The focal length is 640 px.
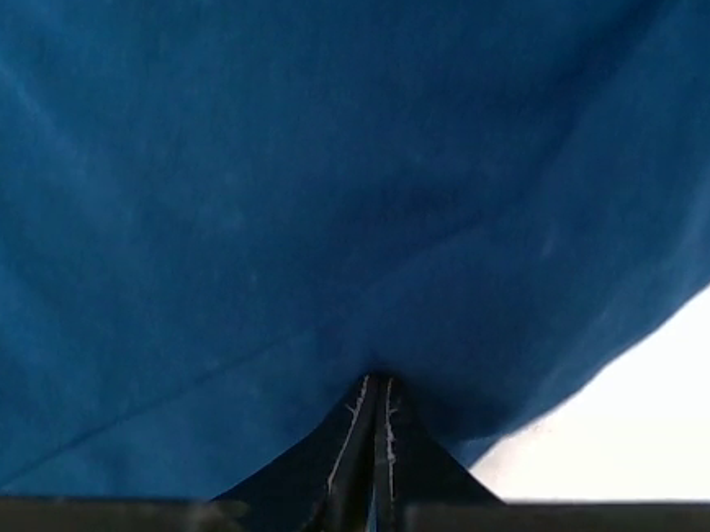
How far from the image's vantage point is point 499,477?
15.8 centimetres

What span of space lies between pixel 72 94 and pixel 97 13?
0.059 feet

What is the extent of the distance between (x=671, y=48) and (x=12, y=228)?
0.150m

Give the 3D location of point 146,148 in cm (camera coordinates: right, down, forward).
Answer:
(-4.5, -2.5, 14.6)

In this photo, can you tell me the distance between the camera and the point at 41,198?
154mm

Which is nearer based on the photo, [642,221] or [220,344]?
[642,221]

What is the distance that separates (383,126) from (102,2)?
0.062 m

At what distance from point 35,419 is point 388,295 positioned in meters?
0.100

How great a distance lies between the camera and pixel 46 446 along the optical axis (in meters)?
0.173

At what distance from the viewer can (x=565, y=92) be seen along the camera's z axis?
13.2 cm

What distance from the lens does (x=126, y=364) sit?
16.3cm

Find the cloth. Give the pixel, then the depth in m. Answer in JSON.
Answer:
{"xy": [288, 164], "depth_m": 0.142}

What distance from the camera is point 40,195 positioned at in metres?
0.154

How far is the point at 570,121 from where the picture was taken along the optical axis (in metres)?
0.132

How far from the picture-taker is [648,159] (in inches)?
5.01

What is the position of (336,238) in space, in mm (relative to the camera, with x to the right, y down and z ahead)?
(-4, -6, 145)
